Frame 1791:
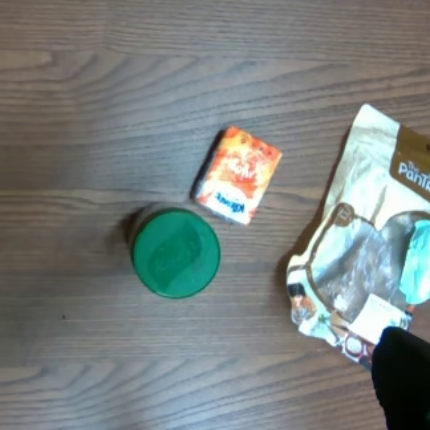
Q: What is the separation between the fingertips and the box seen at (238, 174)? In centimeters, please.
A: around 29 centimeters
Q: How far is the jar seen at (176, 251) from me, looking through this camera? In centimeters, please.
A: around 32 centimeters
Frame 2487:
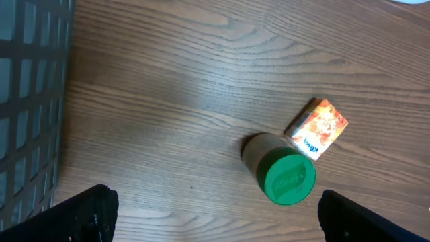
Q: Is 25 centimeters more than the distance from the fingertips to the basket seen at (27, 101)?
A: yes
